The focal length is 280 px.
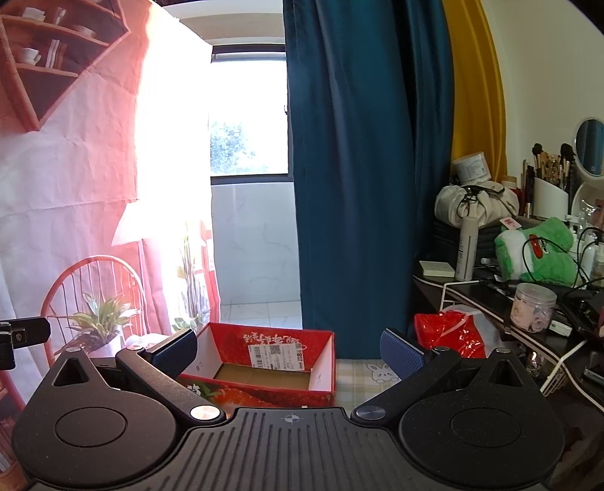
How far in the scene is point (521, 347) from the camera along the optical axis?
1.283ft

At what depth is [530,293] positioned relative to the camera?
0.337 metres

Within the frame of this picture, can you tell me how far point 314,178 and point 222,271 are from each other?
176.0 centimetres

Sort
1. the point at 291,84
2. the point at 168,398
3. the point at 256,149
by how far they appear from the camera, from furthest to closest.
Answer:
1. the point at 256,149
2. the point at 291,84
3. the point at 168,398

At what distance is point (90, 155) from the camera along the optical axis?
56.1cm

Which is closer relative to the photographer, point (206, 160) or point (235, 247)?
point (206, 160)

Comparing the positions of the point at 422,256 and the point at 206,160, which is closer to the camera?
the point at 422,256

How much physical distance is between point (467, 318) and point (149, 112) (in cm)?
105.0

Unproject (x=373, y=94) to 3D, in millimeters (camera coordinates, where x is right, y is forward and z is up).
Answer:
(186, 514, 367)

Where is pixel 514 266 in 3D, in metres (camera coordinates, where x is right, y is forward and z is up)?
(0.480, 0.457, -0.003)

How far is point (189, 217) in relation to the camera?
1.078 meters

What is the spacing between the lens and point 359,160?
0.574 metres

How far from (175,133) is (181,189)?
223 mm

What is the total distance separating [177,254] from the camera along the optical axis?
39.88 inches

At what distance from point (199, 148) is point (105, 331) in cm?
82.7

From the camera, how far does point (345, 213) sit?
24.78 inches

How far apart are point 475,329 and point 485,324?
2.4 cm

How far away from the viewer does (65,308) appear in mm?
529

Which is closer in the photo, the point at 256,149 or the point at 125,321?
the point at 125,321

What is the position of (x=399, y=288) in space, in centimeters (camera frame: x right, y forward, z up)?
(26.6, 63.9, -5.7)

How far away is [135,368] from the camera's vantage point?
0.237 ft

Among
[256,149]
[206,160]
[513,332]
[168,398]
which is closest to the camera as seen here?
[168,398]

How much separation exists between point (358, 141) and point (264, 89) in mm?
1938
